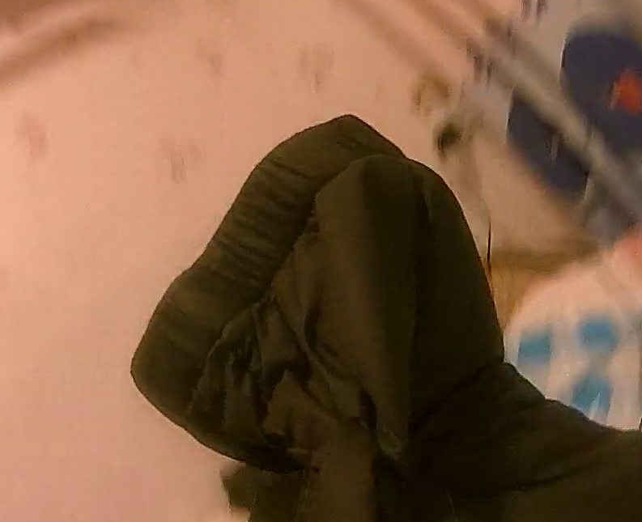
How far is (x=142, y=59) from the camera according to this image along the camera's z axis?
3.547ft

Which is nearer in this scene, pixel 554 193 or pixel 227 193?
pixel 554 193

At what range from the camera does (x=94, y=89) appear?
3.258 feet

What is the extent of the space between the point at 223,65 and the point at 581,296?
1.02 m

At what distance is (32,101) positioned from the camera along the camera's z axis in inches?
36.36

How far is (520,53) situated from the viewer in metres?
0.80

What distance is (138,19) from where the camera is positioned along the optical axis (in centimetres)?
113.6

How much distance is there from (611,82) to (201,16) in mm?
1015

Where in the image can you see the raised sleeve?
[334,286]

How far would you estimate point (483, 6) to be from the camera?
807 millimetres

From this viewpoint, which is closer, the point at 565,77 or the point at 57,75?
the point at 565,77

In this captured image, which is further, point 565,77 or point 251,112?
point 251,112

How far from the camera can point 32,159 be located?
2.857ft

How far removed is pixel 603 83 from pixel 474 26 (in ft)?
0.87

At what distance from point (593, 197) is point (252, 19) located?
1020 millimetres

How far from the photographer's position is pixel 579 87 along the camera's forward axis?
752 millimetres

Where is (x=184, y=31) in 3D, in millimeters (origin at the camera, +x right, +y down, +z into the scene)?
(-356, -602, 1167)

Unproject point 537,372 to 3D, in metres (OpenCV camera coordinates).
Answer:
(0.190, 0.095, 0.401)
